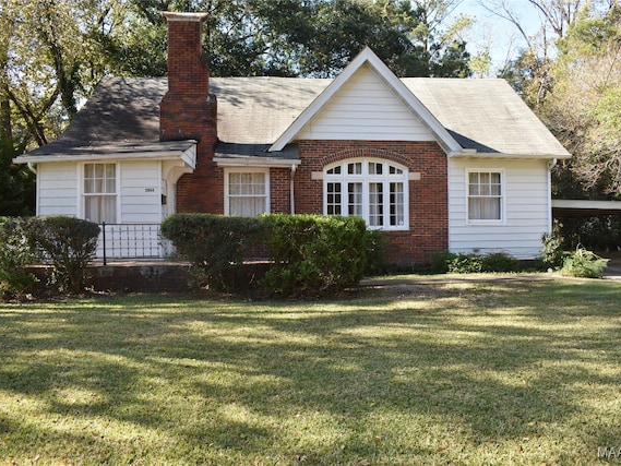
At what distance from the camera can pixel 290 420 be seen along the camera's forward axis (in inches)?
163

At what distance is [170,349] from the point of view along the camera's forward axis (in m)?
6.10

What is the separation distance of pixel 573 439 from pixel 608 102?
1569 cm

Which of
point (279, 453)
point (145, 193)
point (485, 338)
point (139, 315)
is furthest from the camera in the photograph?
point (145, 193)

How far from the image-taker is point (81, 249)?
10.1 meters

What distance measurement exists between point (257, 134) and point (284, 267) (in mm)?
6351

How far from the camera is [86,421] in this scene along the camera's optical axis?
4107 millimetres

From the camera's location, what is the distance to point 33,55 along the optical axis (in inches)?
802

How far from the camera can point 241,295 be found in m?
10.4

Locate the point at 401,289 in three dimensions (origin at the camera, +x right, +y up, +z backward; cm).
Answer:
(183, -115, -1111)

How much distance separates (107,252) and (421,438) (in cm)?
1075

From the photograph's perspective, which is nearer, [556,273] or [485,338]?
[485,338]

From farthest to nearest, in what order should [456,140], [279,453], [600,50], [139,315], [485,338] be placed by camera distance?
[600,50], [456,140], [139,315], [485,338], [279,453]

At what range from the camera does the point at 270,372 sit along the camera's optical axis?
530 centimetres

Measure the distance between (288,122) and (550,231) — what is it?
8.22m

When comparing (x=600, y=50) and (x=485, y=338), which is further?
(x=600, y=50)

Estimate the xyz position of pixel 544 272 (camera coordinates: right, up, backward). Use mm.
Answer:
(6352, -1068, -14867)

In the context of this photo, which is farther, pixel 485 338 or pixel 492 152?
pixel 492 152

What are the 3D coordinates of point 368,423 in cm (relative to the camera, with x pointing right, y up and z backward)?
(43, -142, -408)

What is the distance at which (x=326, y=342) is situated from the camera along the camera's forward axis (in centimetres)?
661

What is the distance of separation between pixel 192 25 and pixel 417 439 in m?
13.7

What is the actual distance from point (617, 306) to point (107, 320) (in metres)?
8.14

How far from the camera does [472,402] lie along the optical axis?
451 centimetres
